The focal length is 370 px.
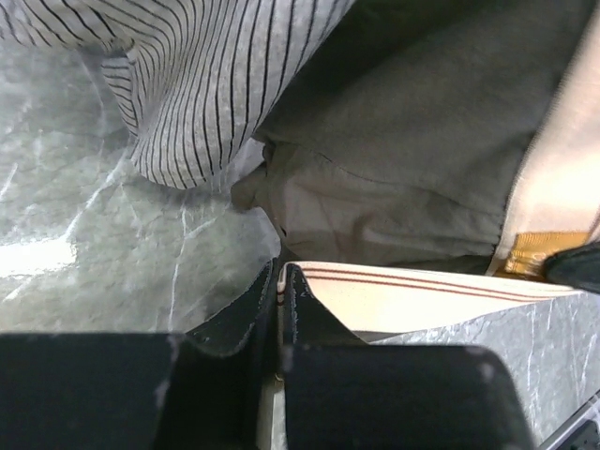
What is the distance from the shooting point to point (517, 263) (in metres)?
0.144

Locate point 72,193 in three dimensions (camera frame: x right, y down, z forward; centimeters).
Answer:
(-15.7, -2.3, 25.2)

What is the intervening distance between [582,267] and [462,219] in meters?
0.046

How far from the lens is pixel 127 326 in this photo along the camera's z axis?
0.259 meters

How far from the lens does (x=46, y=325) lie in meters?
0.235

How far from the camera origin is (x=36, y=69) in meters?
0.250

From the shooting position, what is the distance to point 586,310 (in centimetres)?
63.3

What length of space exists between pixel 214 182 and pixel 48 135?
120 mm

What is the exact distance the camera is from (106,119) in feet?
0.885

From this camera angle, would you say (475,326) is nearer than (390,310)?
No

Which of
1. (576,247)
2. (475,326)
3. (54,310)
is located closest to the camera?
(576,247)

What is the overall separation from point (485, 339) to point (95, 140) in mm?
487

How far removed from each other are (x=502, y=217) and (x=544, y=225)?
0.015 meters

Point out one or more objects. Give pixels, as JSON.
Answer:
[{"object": "beige striped band", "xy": [422, 295]}]

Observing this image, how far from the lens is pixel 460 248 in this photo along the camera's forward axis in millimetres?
152

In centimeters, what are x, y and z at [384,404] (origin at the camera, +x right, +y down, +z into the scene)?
(0.7, 1.5, 3.0)

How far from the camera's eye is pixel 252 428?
0.228ft

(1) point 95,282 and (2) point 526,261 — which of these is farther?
(1) point 95,282
